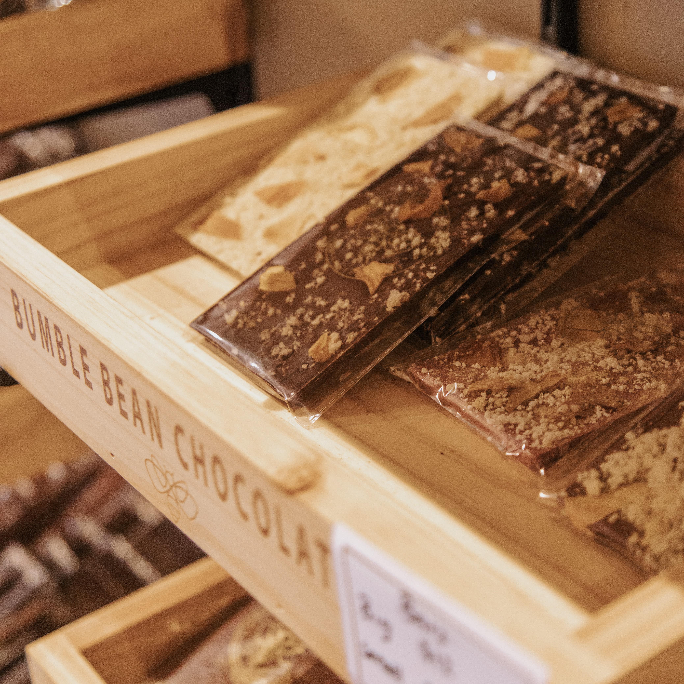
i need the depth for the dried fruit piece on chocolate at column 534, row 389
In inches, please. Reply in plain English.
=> I'd say 15.9 inches.
